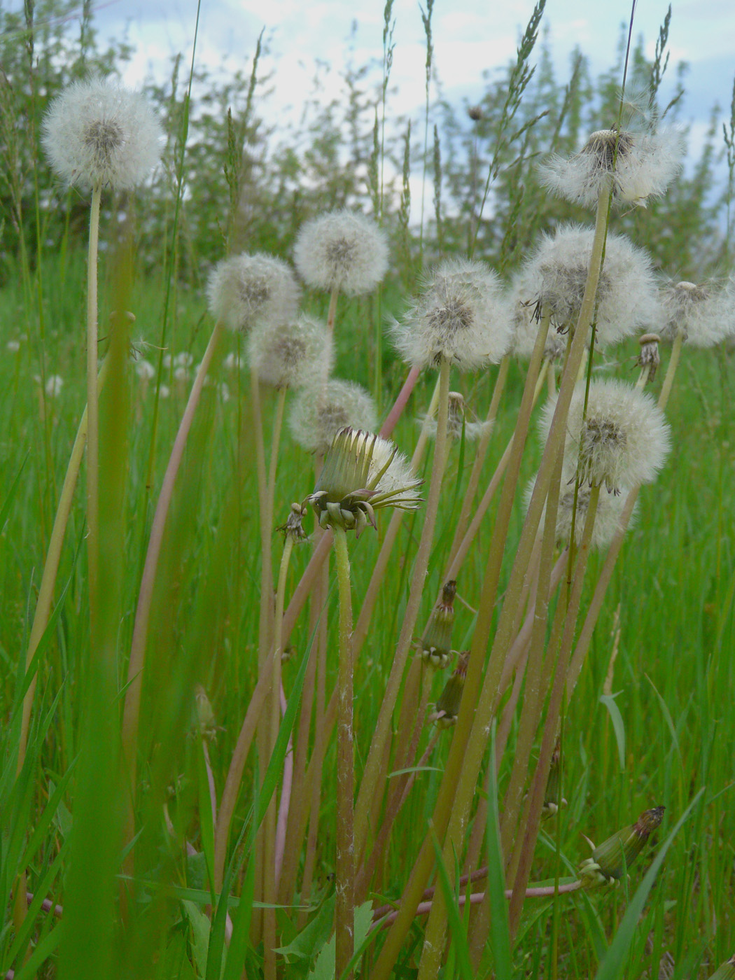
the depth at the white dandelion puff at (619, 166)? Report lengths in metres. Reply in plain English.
The distance between the lens and the white dandelion puff at (619, 166) is 0.337 m.
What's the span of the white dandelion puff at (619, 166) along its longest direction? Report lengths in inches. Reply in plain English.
The object referred to as the white dandelion puff at (619, 166) is roughly 1.7 in long.
